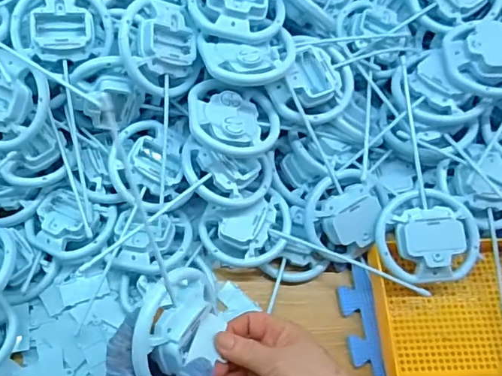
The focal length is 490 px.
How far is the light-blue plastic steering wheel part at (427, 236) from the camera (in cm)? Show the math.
Endpoints: (374, 236), (480, 237)
Real size ≈ 11.1 cm
Size in the image = √((480 - 374)² + (237 - 236)²) = 106 px
Distance from the camera = focal length × real size / size in the image = 490 × 11.1 / 106 = 51.3 cm
